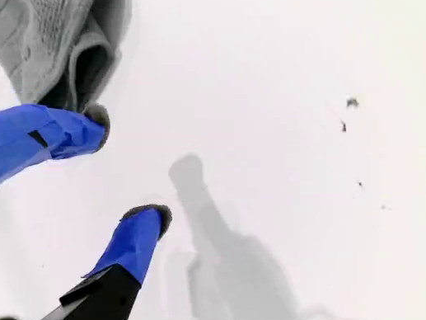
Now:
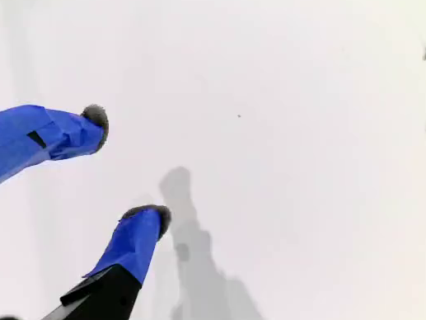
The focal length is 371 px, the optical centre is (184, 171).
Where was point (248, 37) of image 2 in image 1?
[196, 119]
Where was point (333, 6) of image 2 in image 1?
[261, 89]
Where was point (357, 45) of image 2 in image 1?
[287, 120]
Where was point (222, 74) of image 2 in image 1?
[181, 152]
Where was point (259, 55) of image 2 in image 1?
[209, 133]
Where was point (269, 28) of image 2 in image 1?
[213, 110]
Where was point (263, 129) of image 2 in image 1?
[228, 195]
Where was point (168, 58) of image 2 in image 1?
[128, 140]
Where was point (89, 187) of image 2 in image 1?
[77, 267]
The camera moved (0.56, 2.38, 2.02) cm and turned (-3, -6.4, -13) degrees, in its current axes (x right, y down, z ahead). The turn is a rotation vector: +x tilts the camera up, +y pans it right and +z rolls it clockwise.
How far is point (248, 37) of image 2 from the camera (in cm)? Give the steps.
Match in image 1: (196, 119)
Lens distortion: small
With the camera's turn undone = (196, 119) rotated by (3, 6.4, 13) degrees = (252, 107)
Shift in y = 107 - 37 = 70 px
Pixels from centre = 107 - 171 = -64 px
Depth = (focal length * move down - pixels from centre * move ahead) / shift = (371 * 2.38 - (-64) * 2.02) / 70 = (882.98 - (-129.28)) / 70 = 1012.26 / 70 = 14.5 cm
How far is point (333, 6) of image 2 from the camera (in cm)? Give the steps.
Match in image 1: (261, 89)
Lens distortion: small
With the camera's turn undone = (261, 89) rotated by (3, 6.4, 13) degrees = (326, 91)
Shift in y = 91 - 6 = 85 px
Pixels from centre = 91 - 171 = -80 px
Depth = (focal length * move down - pixels from centre * move ahead) / shift = (371 * 2.38 - (-80) * 2.02) / 85 = (882.98 - (-161.6)) / 85 = 1044.58 / 85 = 12.3 cm
